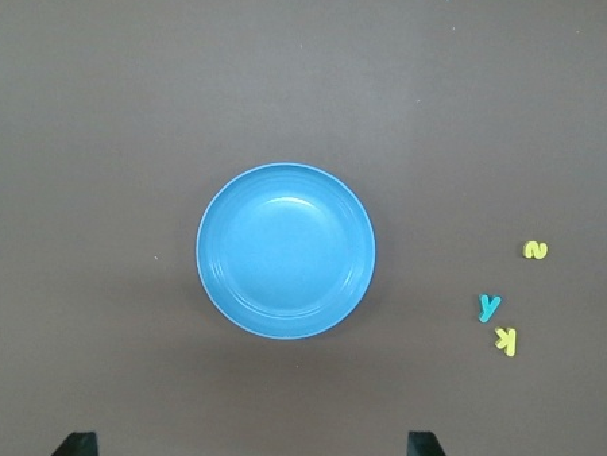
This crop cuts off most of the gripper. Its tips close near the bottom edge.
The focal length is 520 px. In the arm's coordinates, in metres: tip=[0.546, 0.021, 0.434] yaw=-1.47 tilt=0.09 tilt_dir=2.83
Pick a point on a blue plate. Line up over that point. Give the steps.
Blue plate: pixel (285, 239)
Where the gripper would land: (291, 237)
Offset right in the picture ≈ -0.007 m
Offset up in the picture ≈ -0.002 m
Picture right, in the arm's axes = (cos(yaw), sin(yaw)) = (cos(-1.47), sin(-1.47)) = (0.101, -0.995)
Picture up, in the arm's axes = (-sin(yaw), cos(yaw)) = (0.995, 0.101)
Move = offset right × picture right + offset up × picture up = -0.007 × (0.101, -0.995) + (-0.002) × (0.995, 0.101) = (-0.003, 0.007) m
New position = tip + move = (0.546, 0.021) + (-0.003, 0.007) = (0.543, 0.028) m
Length of the move = √((-0.003)² + 0.007²) = 0.008 m
Lined up to begin with (within 0.02 m)? 0.008 < 0.02, so yes
